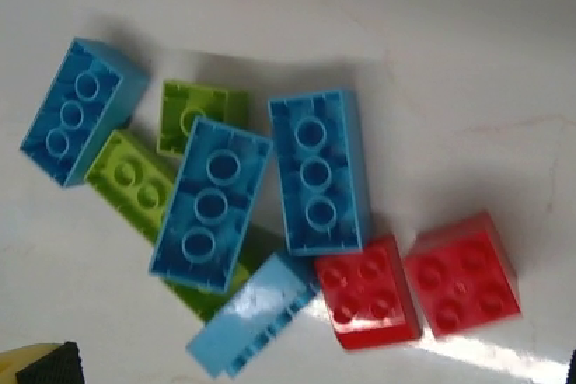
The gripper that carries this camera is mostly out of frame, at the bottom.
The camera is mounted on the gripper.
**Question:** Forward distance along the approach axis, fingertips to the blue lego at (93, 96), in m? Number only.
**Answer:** 0.168

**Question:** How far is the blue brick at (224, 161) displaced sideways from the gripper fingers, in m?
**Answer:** 0.039 left

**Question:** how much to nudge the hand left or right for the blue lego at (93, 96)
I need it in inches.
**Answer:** 4.1 left

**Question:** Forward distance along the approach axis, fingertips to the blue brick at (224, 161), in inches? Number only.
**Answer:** 5.0

